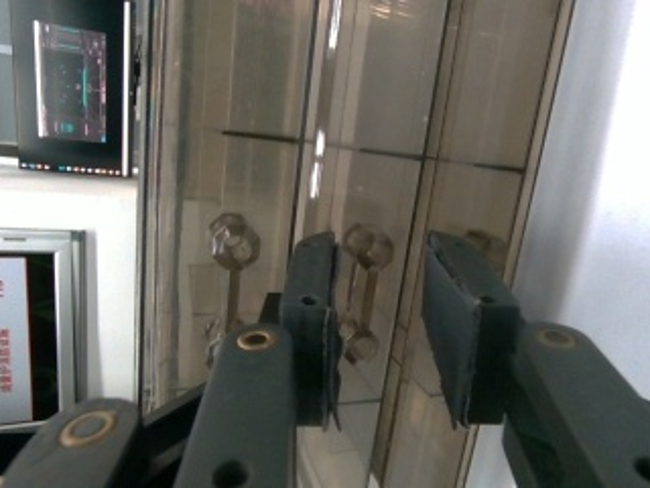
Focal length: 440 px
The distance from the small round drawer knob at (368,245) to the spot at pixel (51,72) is 1.646 m.
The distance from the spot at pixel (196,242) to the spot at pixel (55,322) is 1.327 m.
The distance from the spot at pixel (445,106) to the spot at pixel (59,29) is 1.648 m.
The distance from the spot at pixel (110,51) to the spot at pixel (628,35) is 1.618 m.
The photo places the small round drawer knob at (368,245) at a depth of 0.102 m.
